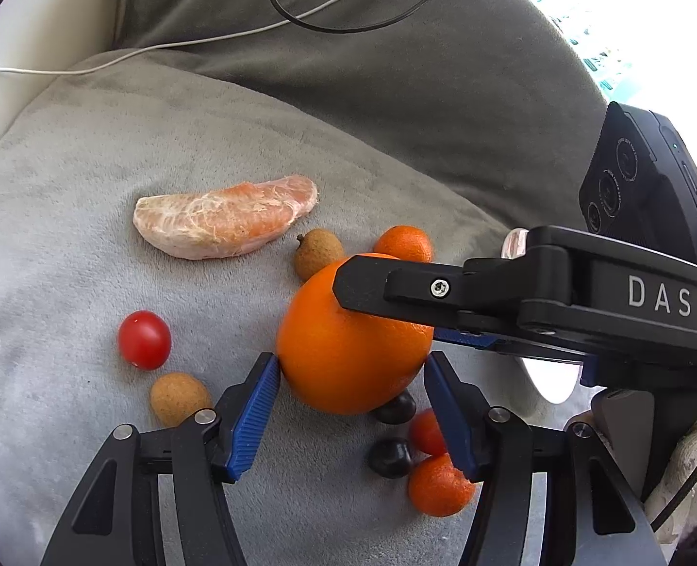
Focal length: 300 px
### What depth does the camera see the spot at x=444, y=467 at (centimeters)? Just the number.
14.0

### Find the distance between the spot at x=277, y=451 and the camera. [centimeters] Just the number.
12.5

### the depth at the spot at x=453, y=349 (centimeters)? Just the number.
20.4

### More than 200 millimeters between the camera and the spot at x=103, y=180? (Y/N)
N

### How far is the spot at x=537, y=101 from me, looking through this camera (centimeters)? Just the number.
19.2

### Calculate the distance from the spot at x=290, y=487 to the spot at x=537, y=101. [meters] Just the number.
0.337

